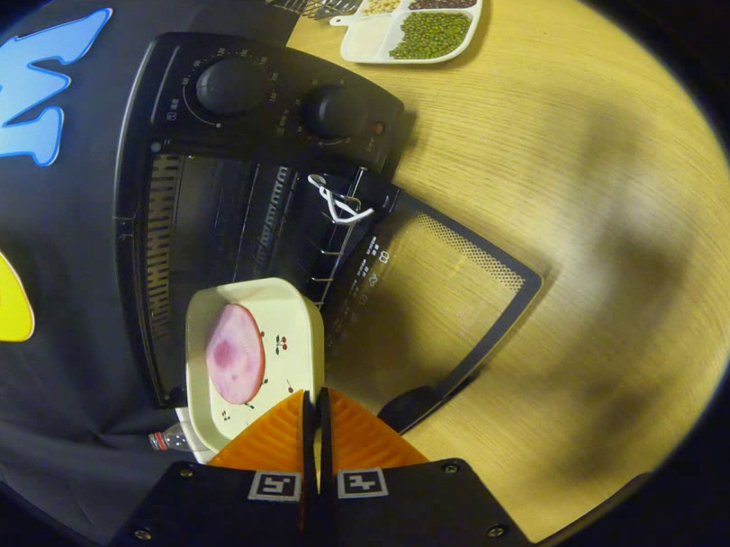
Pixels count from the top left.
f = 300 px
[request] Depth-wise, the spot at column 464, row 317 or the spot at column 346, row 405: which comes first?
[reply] the spot at column 346, row 405
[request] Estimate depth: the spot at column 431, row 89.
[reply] 16.9 cm
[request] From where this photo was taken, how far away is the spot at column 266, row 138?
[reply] 12.8 cm
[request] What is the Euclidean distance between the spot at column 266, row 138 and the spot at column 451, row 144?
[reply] 11.7 cm
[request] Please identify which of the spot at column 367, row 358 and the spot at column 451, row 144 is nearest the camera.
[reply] the spot at column 451, row 144
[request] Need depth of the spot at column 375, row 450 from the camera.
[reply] 8.4 cm
